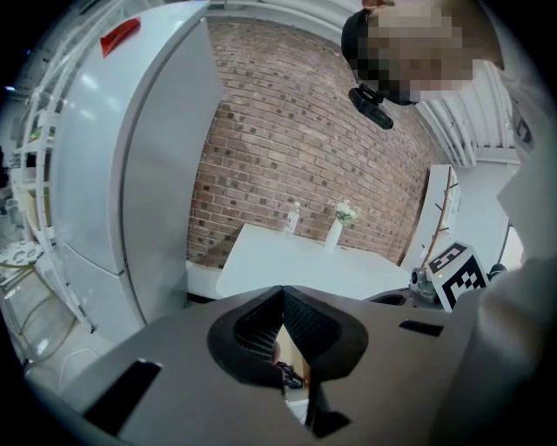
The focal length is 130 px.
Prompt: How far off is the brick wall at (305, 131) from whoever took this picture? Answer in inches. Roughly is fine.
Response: 29 inches

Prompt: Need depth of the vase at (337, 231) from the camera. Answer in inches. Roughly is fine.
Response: 31 inches

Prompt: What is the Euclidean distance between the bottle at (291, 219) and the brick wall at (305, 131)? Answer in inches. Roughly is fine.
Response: 22 inches

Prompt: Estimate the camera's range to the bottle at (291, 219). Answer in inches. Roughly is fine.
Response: 29 inches

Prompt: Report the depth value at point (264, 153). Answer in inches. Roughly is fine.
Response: 29 inches

